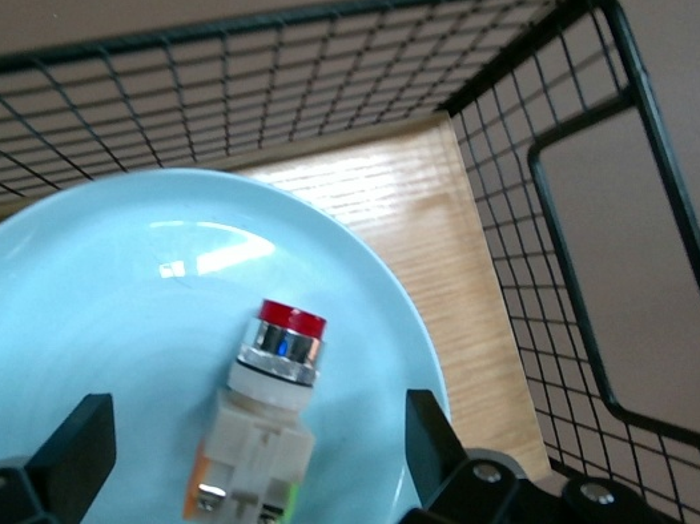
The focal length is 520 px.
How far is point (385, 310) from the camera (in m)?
0.213
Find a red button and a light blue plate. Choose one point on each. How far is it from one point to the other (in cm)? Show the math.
Red button: at (260, 430), depth ~ 18.1 cm
Light blue plate: at (36, 323), depth ~ 19.6 cm
Offset in the image plane ~ 9.3 cm
Depth offset = 19.6 - 18.1 = 1.5 cm
Straight-line distance = sqrt(offset in the image plane**2 + depth offset**2) = sqrt(9.3**2 + 1.5**2) = 9.4 cm
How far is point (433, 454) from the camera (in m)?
0.119
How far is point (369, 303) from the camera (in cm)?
21.5
